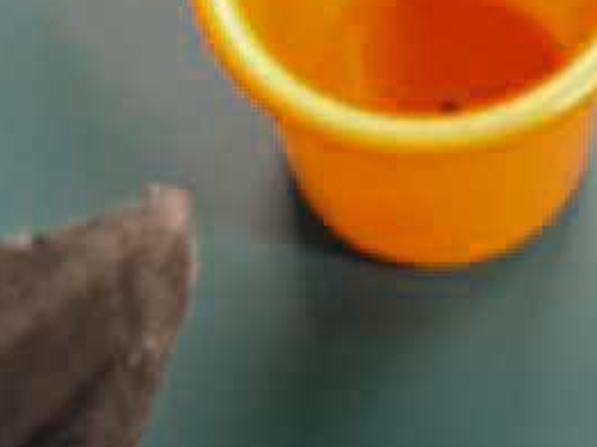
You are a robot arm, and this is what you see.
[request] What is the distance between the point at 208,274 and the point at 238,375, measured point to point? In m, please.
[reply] Straight line: 0.015 meters.
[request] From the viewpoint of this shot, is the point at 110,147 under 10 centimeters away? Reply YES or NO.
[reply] NO
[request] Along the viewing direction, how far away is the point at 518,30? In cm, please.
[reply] Roughly 18.5 centimeters from the viewpoint.
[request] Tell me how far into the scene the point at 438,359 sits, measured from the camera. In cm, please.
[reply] Around 18.8 centimeters.
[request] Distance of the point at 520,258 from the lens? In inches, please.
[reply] About 7.6 inches.
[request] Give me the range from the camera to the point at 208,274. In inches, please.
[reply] That's 7.7 inches.
